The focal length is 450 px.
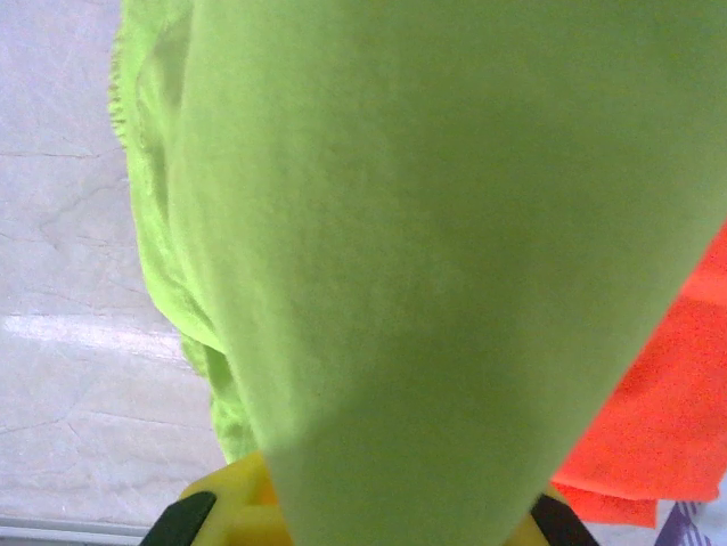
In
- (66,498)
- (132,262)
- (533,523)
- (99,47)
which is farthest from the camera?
(66,498)

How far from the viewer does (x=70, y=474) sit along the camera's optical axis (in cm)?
31.5

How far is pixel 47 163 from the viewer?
259 millimetres

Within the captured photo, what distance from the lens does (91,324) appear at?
0.289 meters

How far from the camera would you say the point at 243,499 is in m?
0.062

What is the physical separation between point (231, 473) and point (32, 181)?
0.274 meters

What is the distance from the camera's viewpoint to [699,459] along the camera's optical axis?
0.289 m

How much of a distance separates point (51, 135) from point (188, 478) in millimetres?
250

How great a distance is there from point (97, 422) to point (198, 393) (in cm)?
7.2

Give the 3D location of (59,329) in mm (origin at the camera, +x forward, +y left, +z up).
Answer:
(286, 198, -37)

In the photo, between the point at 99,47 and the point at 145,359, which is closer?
the point at 99,47

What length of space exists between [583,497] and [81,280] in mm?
359

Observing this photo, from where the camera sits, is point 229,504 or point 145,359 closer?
point 229,504

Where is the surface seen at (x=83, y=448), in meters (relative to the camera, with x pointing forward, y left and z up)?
(0.311, 0.198, -0.124)

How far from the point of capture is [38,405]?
0.298m

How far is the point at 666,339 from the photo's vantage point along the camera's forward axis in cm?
27.7

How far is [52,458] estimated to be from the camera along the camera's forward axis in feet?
1.017

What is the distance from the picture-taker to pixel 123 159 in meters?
0.264

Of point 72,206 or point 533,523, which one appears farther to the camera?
point 72,206

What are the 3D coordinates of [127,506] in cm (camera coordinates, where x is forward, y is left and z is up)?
(32.9, 17.7, -17.5)

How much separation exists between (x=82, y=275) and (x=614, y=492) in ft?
1.204

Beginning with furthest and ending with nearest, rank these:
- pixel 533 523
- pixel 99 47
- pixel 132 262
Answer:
pixel 132 262 → pixel 99 47 → pixel 533 523

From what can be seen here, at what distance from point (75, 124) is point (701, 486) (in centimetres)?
45.2
